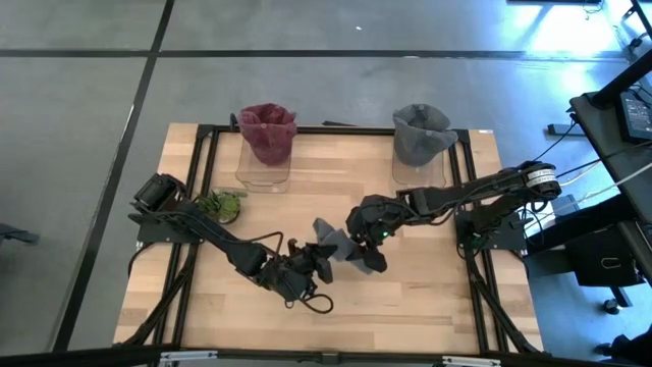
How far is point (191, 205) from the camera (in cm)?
66.1
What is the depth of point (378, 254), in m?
0.77
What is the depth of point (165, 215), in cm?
65.6
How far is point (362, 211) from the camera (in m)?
0.87
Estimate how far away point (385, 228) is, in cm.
77.9
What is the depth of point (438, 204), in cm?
71.1
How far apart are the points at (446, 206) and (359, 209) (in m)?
0.24
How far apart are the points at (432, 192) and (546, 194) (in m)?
0.23
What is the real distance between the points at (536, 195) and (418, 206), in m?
0.23
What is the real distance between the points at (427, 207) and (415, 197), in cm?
3.6
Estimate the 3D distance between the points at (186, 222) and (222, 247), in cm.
9.2
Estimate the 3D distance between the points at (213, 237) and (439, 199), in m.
0.49
